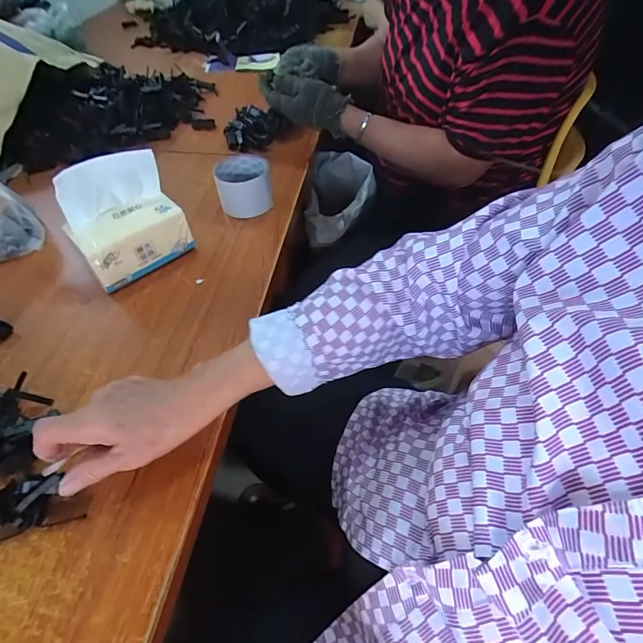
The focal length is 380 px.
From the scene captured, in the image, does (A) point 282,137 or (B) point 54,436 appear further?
(A) point 282,137

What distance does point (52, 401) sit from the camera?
0.403 m

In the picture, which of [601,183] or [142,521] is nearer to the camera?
[601,183]

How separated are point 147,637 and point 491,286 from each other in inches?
14.25

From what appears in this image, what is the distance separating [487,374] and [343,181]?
727 mm

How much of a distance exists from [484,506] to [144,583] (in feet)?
0.869

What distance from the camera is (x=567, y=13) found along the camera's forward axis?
47.2cm

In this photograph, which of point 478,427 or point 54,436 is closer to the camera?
point 478,427

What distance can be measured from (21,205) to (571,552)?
0.708 metres

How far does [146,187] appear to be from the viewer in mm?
497

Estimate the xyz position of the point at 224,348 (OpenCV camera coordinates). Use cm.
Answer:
(-11.7, 3.3, 46.2)

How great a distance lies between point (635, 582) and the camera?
17.1cm

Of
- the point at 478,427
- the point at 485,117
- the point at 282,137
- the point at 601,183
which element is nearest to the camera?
the point at 601,183

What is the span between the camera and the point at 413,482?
0.318 metres

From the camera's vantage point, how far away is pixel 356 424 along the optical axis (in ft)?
1.540

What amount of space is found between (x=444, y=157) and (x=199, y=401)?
531 millimetres

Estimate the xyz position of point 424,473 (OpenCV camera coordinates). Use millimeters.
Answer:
(86, 127, 321)

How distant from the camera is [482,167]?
623mm

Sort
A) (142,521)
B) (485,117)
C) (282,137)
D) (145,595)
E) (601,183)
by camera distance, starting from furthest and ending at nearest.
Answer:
(282,137) > (485,117) > (142,521) > (145,595) > (601,183)

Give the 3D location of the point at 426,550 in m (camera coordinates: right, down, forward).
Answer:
(0.078, 0.170, 0.285)

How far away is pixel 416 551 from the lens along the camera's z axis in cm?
28.6

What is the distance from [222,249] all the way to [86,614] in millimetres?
415

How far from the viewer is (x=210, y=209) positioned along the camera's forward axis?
2.054 ft
